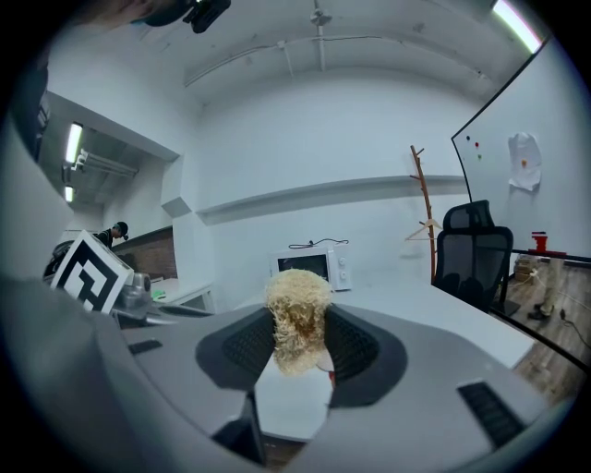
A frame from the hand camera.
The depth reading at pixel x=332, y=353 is 3.3 inches.
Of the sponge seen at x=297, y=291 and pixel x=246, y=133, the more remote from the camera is pixel x=246, y=133.
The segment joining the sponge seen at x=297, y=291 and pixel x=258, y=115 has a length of 68.0 inches.
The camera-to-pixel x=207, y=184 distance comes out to 48.9 inches.
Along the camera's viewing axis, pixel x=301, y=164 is 42.5 inches out.
